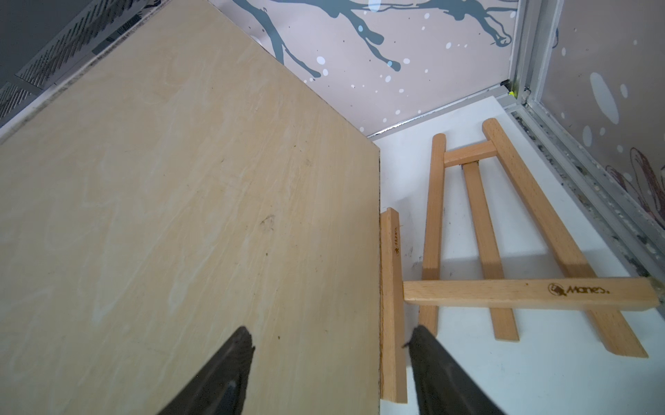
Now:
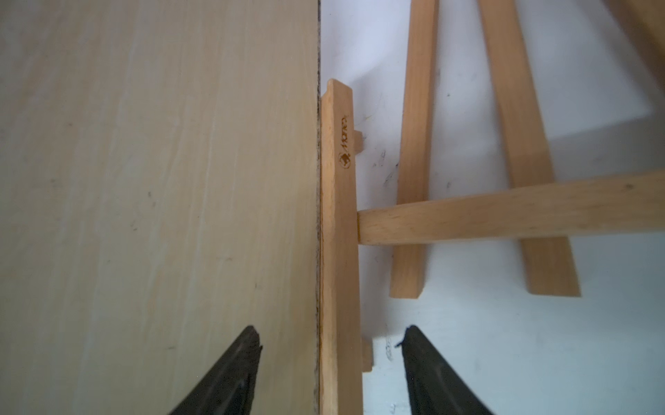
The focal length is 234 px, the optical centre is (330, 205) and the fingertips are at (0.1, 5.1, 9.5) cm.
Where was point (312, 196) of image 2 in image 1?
[377, 268]
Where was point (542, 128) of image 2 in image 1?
[497, 250]
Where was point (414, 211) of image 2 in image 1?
[435, 284]
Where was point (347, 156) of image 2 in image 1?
[397, 249]
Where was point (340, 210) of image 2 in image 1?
[394, 278]
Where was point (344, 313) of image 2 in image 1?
[397, 336]
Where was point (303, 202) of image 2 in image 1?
[373, 271]
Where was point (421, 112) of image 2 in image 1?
[435, 230]
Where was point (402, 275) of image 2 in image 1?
[425, 323]
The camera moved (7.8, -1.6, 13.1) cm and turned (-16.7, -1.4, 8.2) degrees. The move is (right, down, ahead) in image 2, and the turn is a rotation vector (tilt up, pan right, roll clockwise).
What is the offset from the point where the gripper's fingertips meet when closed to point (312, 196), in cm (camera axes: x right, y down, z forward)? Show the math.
In image 1: (377, 268)
Lens distortion: small
With the camera's turn undone = (377, 268) rotated by (16.7, 1.4, -8.2) degrees = (385, 191)
Disparity in x = 385 - 312 = 73 px
Pixels from centre = 385 - 330 = 55 px
Depth = (focal length · move right - pixels from centre · move ahead) / disparity = (234 · 7.8 - 55 · 13.1) / 73 = (1825.2 - 720.5) / 73 = 1104.7 / 73 = 15.1 cm
Right of the camera = (x - centre x) · depth / focal length = (312 - 330) · 15.1 / 234 = -1.2 cm
Down from the camera = (y - centre y) · depth / focal length = (196 - 205) · 15.1 / 234 = -0.6 cm
From the fingertips = (right, down, depth) - fingertips = (-1.2, -0.6, 15.1) - (0.1, 5.1, 9.5) = (-1.3, -5.7, 5.6) cm
Between the fingers? no
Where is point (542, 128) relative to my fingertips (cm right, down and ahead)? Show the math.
In image 1: (497, 250)
Lens distortion: small
With the camera's turn undone = (497, 250) rotated by (16.7, 1.4, -8.2) degrees = (506, 156)
Disparity in x = 506 - 542 = -36 px
Pixels from centre = 506 - 330 = 176 px
Depth = (focal length · move right - pixels from centre · move ahead) / disparity = (234 · 7.8 - 176 · 13.1) / (-36) = (1825.2 - 2305.6) / (-36) = -480.4 / (-36) = 13.3 cm
Right of the camera ≈ 12.1 cm
Down from the camera ≈ -4.1 cm
From the fingertips = (right, down, depth) - fingertips = (12.1, -4.1, 13.3) - (0.1, 5.1, 9.5) = (12.0, -9.2, 3.8) cm
Between the fingers? no
